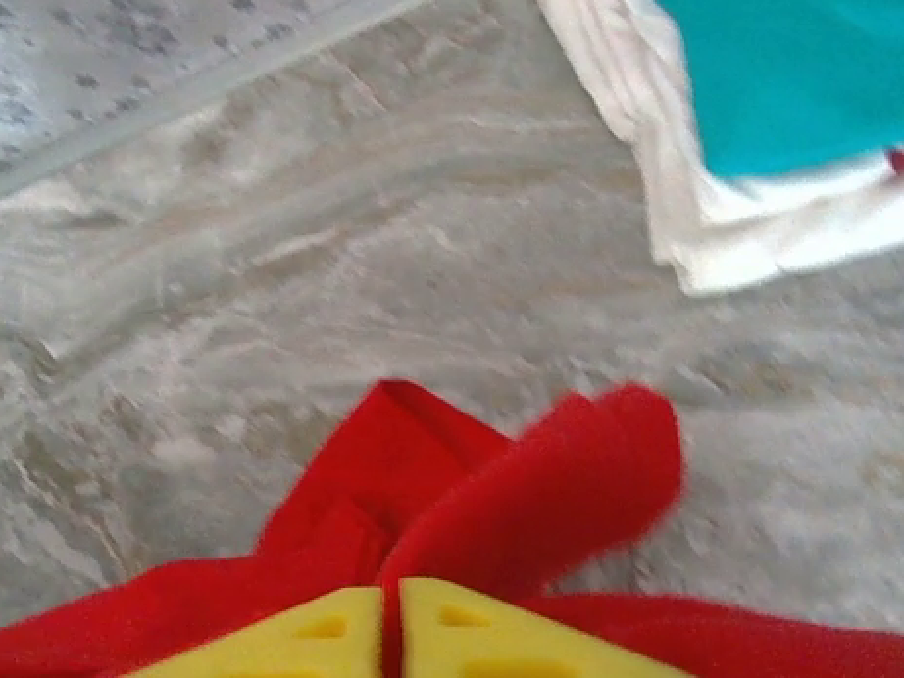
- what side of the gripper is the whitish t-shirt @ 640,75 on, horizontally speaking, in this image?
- Right.
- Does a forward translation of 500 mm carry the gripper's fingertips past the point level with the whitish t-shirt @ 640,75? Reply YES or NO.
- YES.
